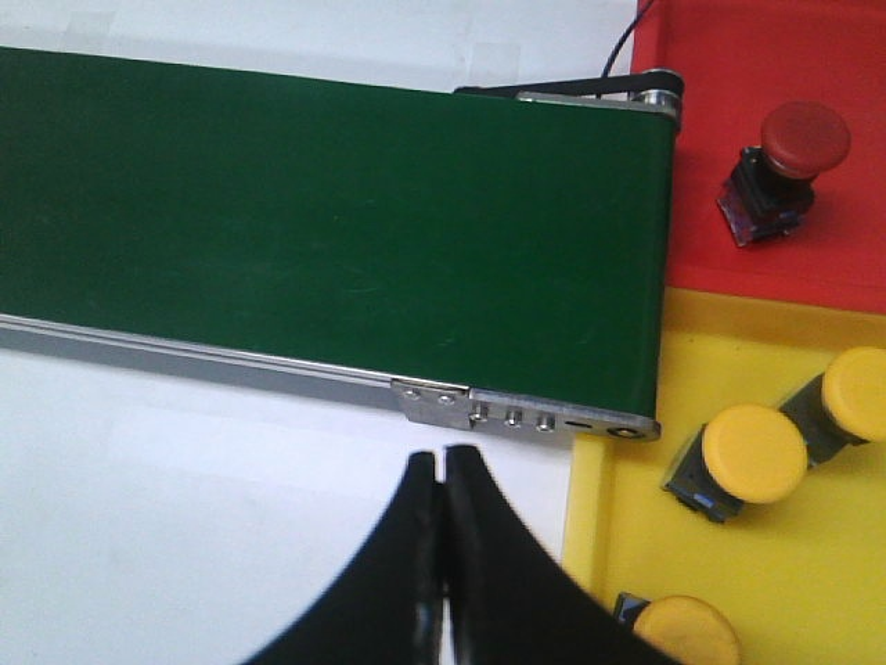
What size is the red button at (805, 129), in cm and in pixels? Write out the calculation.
Physical span ~ 3.8 cm
Endpoints: (805, 101), (805, 178)
Span in the image = 178 - 101 = 77 px
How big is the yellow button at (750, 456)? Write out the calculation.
Physical span ~ 3.8 cm
Endpoints: (721, 486), (788, 418)
Span in the image = sqrt((788 - 721)**2 + (486 - 418)**2) = 95 px
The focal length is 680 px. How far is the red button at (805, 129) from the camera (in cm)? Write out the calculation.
Depth = focal length * physical span / span in the image = 680 * 3.8 / 77 = 33.6 cm
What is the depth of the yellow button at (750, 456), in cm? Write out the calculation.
Depth = focal length * physical span / span in the image = 680 * 3.8 / 95 = 27.2 cm
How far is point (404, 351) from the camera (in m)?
0.299
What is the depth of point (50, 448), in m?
0.364
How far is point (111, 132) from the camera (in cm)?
35.0
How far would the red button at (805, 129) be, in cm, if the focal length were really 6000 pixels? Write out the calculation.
Depth = focal length * physical span / span in the image = 6000 * 3.8 / 77 = 296.1 cm
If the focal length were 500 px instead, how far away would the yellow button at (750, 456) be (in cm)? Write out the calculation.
Depth = focal length * physical span / span in the image = 500 * 3.8 / 95 = 20.0 cm
